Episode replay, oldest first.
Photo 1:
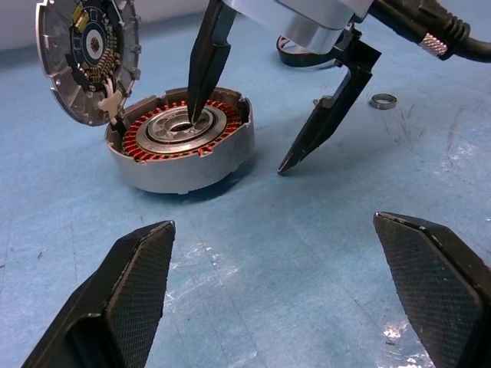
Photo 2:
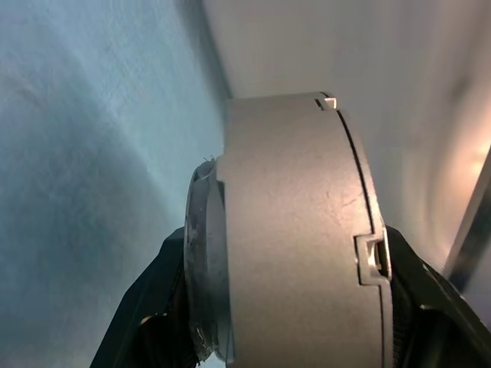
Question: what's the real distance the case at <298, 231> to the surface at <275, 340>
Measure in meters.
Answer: 0.021

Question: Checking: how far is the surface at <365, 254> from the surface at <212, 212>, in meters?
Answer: 0.034

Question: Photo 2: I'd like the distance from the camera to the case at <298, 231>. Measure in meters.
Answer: 0.060

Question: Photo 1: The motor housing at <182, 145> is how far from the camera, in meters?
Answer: 0.173

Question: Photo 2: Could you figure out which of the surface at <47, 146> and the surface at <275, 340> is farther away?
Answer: surface at <47, 146>

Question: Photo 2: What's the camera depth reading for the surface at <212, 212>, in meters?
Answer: 0.070

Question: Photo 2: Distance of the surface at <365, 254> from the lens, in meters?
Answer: 0.060

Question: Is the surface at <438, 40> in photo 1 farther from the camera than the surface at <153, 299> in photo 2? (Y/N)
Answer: Y

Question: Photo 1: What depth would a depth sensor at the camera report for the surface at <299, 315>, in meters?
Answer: 0.126

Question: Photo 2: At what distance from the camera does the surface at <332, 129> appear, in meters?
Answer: 0.072

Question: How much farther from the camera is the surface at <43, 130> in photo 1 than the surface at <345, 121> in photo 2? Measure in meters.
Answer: 0.196

